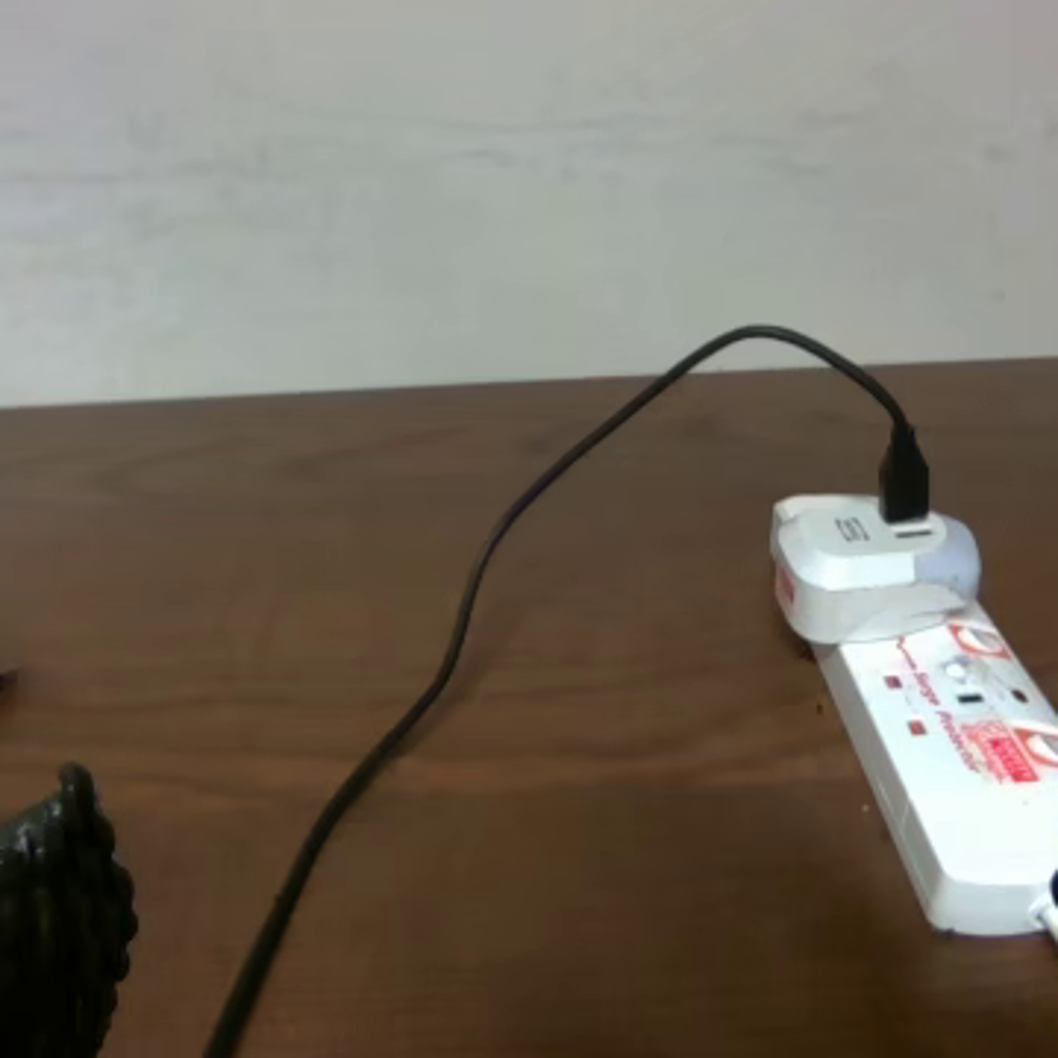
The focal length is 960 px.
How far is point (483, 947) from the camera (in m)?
0.270
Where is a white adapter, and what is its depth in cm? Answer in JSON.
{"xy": [965, 745], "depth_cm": 29.6}
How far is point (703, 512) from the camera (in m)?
0.469
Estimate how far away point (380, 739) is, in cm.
34.5
